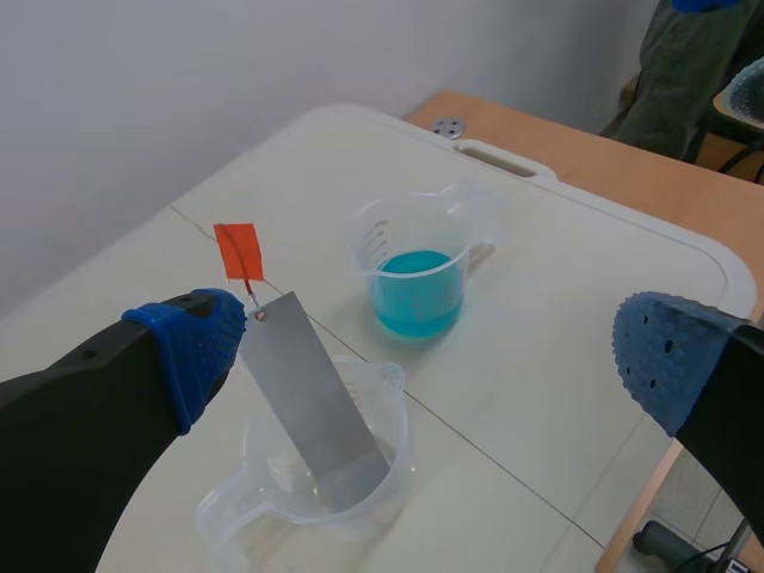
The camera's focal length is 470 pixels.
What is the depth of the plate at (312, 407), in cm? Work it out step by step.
Actual size ≈ 4.4 cm
Opposite edges: (280, 421), (344, 385)
Size in the image = sqrt((344 - 280)^2 + (421 - 385)^2) = 73 px
Distance = focal length * actual size / size in the image = 470 * 4.4 / 73 = 28.3 cm
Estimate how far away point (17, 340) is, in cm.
46.5
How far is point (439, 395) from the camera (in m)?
0.35
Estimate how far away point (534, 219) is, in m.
0.45
